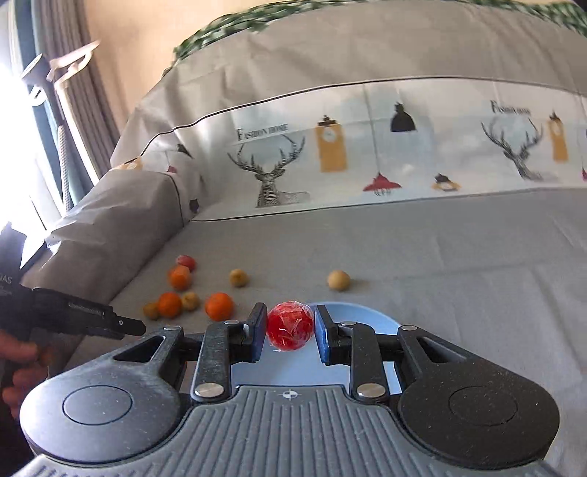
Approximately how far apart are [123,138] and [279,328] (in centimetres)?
81.3

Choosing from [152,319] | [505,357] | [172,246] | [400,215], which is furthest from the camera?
[172,246]

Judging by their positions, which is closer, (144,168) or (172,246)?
(172,246)

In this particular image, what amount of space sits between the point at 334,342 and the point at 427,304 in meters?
0.25

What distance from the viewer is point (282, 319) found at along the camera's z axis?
12.8 centimetres

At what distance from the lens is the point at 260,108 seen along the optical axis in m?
0.59

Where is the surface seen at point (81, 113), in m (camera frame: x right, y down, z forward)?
(-0.766, -0.488, 0.709)

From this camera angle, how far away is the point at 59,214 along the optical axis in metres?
0.87

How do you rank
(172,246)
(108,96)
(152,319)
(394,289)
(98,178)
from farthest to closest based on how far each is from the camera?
(108,96) → (98,178) → (172,246) → (152,319) → (394,289)

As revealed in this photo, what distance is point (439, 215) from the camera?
423 mm

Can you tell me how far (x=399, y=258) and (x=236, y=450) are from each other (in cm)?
36.9

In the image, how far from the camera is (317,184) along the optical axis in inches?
23.66

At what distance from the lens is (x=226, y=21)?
1.876 feet

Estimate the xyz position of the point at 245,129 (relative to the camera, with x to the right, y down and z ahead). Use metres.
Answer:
(-0.105, -0.281, 0.617)

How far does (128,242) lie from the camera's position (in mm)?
432

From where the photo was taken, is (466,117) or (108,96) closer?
(466,117)

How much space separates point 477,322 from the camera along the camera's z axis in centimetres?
24.6

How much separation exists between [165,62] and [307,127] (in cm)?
60.1

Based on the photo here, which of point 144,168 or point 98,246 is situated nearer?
point 98,246

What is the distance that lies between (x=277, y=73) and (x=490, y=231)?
0.55 meters

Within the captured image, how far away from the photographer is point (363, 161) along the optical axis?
1.883 ft

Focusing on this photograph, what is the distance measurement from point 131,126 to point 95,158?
1.007 feet

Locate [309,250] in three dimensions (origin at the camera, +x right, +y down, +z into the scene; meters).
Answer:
(0.031, 0.007, 0.437)
